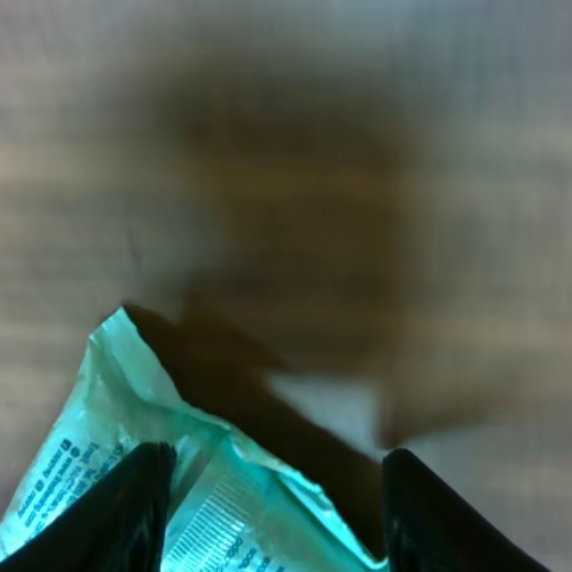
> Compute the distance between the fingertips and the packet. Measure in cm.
1.1
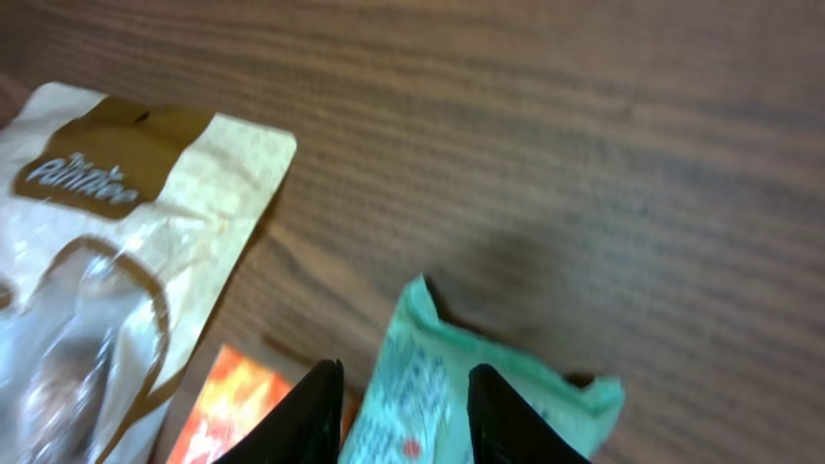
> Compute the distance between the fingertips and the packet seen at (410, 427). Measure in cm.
4.4
